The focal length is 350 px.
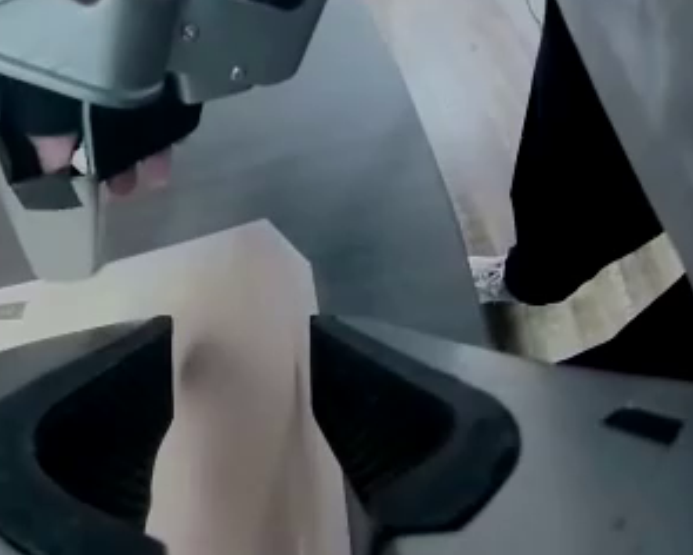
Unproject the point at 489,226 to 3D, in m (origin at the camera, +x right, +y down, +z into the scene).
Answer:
(0.316, -0.097, 0.802)

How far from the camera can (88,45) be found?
0.06 meters

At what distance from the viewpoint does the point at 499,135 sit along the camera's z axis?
0.84 m

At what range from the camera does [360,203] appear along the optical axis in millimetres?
247

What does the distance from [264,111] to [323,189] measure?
10.1cm

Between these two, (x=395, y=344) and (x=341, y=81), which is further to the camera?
(x=341, y=81)

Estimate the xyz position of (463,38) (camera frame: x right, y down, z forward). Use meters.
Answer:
(0.398, -0.671, 0.927)

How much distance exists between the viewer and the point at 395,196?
245mm

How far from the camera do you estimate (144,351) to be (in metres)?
0.06

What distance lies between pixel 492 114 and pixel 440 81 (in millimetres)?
171

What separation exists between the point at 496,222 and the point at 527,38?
598 millimetres

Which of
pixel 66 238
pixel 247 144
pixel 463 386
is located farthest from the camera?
pixel 247 144

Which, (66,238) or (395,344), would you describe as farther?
(66,238)

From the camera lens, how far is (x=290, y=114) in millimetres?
278

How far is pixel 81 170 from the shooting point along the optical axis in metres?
0.09

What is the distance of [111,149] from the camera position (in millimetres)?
95

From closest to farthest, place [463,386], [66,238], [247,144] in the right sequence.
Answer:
[463,386] → [66,238] → [247,144]

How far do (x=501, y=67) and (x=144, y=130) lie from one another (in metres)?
1.08

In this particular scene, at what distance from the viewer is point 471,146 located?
84.7 centimetres

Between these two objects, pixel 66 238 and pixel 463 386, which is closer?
pixel 463 386

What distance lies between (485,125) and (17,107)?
3.159 feet

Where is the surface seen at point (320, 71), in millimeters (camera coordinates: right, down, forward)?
(-15, -183, 286)

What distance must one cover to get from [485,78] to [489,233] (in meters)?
0.44
